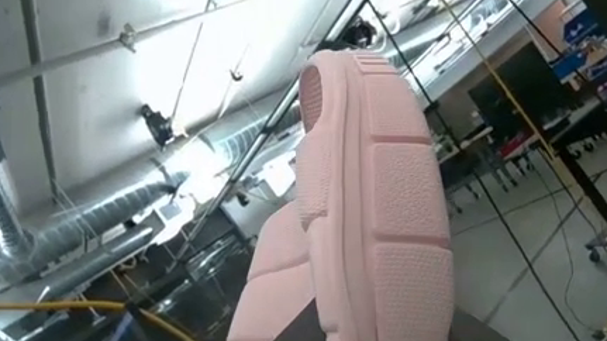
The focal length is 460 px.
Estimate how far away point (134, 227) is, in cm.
535.7
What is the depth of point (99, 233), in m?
4.819
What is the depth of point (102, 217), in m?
4.734
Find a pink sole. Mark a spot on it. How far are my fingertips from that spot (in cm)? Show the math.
Where the fingertips would meet: at (380, 310), depth ~ 10.9 cm
Pink sole: at (371, 199), depth ~ 9.4 cm
Forward = object depth - fingertip depth = 9.4 - 10.9 = -1.5 cm
Right of the fingertips ~ -0.3 cm
Down from the fingertips ~ -2.5 cm
Straight-line distance = sqrt(forward**2 + right**2 + down**2) = sqrt((-1.5)**2 + (-0.3)**2 + (-2.5)**2) = 2.9 cm
